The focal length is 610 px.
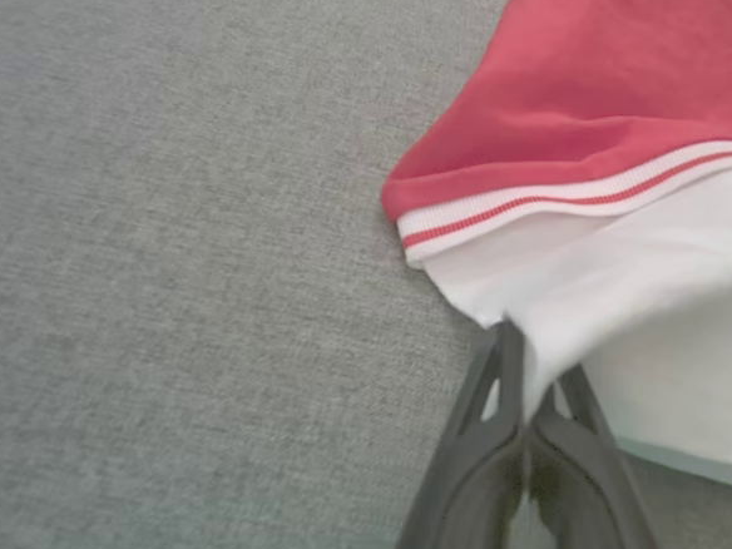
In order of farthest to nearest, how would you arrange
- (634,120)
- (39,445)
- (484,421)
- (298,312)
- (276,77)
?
(276,77)
(634,120)
(298,312)
(39,445)
(484,421)

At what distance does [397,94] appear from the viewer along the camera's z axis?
0.20 metres

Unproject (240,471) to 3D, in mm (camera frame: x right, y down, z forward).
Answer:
(-23, 37, 121)

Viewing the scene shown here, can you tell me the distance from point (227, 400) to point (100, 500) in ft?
0.09

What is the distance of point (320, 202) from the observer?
16.6 cm

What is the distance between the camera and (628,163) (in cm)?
15.0

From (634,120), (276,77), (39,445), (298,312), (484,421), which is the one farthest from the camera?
(276,77)

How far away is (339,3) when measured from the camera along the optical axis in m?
0.24

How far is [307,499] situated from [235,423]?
21 millimetres

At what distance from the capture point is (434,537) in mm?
63

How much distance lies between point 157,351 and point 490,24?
192mm

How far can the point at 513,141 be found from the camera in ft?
0.52

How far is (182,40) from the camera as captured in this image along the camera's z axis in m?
0.21

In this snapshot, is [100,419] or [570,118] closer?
[100,419]

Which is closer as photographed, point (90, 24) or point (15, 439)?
point (15, 439)

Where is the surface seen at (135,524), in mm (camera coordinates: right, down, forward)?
(-38, 43, 115)

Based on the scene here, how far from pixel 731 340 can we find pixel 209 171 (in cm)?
13.3

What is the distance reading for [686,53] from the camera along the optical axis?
0.650 ft

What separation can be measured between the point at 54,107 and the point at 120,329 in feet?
0.24

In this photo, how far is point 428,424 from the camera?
0.13 meters

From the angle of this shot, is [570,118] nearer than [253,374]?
No

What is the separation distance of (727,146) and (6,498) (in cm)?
16.7

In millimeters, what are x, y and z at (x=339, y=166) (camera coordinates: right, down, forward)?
(-7, -30, 176)
